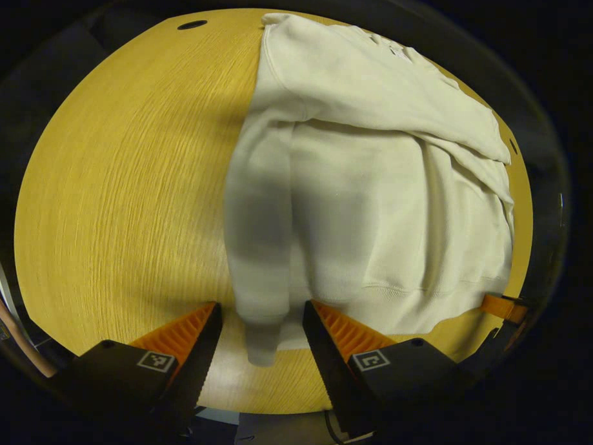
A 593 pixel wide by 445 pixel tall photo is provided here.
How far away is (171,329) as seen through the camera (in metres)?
0.085

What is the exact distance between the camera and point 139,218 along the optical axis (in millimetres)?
132

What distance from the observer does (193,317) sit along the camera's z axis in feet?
0.353

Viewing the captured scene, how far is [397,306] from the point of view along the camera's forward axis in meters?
0.160

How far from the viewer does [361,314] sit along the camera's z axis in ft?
0.508

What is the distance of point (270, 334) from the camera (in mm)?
146

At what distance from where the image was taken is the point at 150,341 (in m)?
0.065

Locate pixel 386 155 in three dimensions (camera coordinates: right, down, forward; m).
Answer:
(0.080, -0.065, 0.160)

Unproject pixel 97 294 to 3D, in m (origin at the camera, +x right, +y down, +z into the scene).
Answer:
(-0.196, 0.083, 0.121)

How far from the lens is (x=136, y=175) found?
0.130 m

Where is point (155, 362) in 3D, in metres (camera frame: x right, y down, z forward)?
(-0.049, 0.060, 0.045)

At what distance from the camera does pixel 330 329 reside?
4.03 inches
